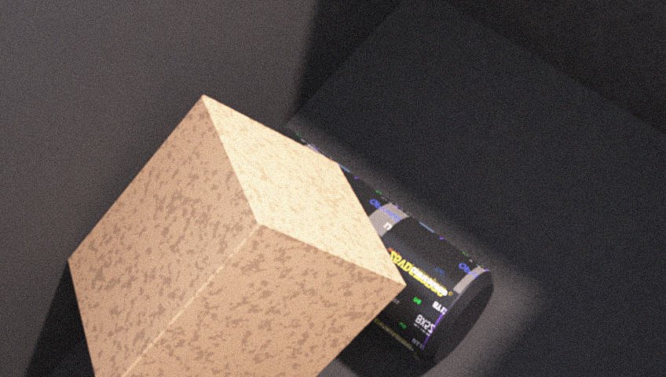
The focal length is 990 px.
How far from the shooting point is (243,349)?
405 mm

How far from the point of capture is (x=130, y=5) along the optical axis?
15.14 inches

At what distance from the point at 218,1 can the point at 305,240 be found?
0.120 m

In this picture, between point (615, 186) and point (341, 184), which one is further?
point (615, 186)

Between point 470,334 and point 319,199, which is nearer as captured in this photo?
point 319,199

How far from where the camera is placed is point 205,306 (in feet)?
1.246

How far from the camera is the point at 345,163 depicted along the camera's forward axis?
532 millimetres

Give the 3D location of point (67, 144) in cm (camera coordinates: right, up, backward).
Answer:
(-10.8, 1.8, -40.3)

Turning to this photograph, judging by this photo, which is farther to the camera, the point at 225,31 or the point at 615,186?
the point at 615,186

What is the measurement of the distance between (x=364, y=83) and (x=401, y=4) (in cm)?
5.7

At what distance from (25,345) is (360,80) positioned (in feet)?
0.742

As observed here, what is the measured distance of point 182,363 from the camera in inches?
15.62

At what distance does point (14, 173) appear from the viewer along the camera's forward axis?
15.25 inches

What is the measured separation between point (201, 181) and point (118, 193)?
73mm

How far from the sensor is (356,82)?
554 millimetres

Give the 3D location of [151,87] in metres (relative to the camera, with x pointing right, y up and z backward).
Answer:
(-0.078, 0.043, -0.426)

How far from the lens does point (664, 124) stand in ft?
1.677

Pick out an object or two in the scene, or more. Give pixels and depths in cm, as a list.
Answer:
- box (230, 259): 36.8 cm
